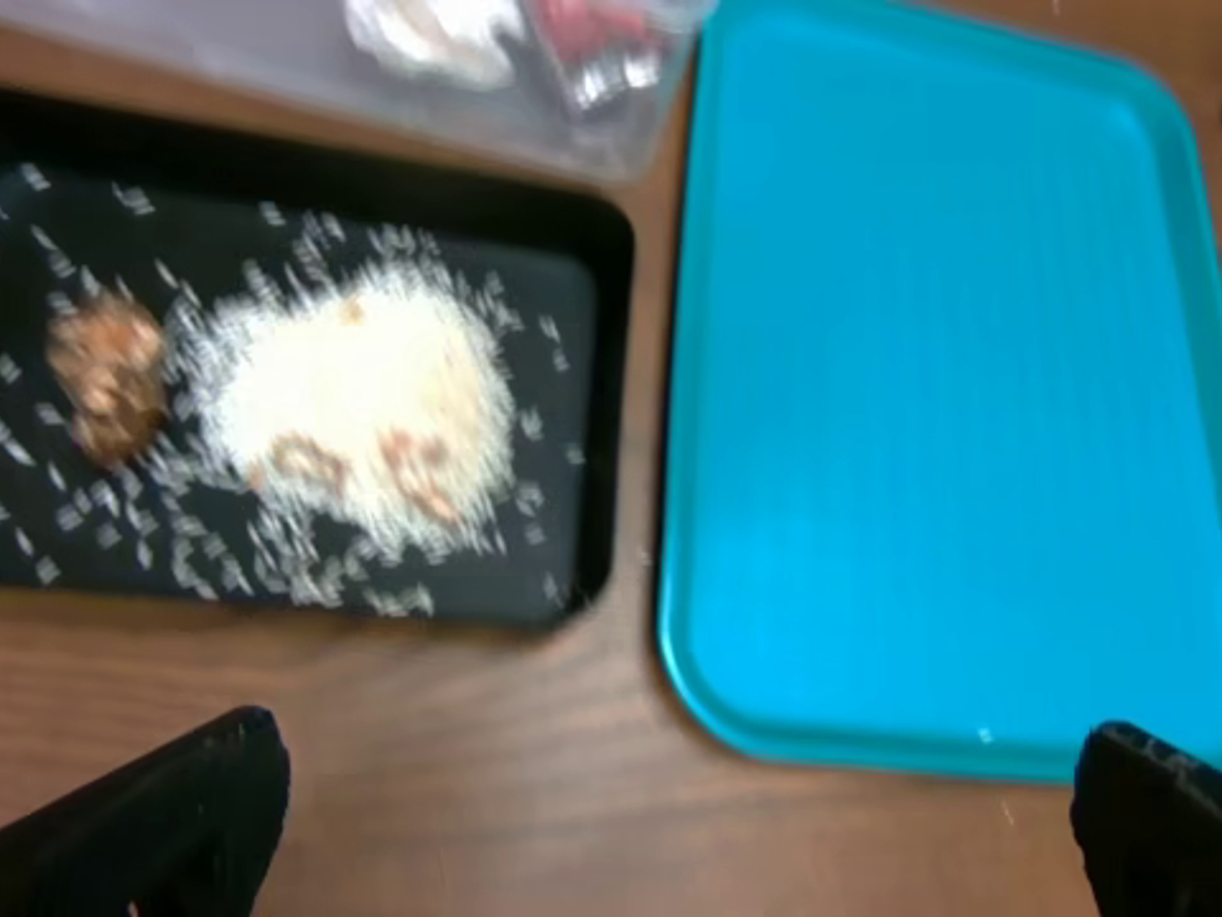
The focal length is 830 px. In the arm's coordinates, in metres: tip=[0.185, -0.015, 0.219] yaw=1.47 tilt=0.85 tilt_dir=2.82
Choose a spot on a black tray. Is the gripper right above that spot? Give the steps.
Black tray: pixel (525, 238)
Where the gripper would land: (528, 768)
Error right in the image ≈ -0.018 m
Error up in the image ≈ 0.220 m
Image right, in the arm's axes = (cos(yaw), sin(yaw)) = (cos(1.47), sin(1.47)) = (0.101, 0.995)
Image up, in the arm's axes = (-sin(yaw), cos(yaw)) = (-0.995, 0.101)
Move = error right * image right + error up * image up = -0.018 * (0.101, 0.995) + 0.220 * (-0.995, 0.101) = (-0.221, 0.004) m
New position = tip + move = (0.185, -0.015) + (-0.221, 0.004) = (-0.036, -0.011) m
Distance to move = sqrt((-0.221)^2 + 0.004^2) = 0.221 m
Lined up (within 0.02 m)? 0.221 >= 0.02, so no
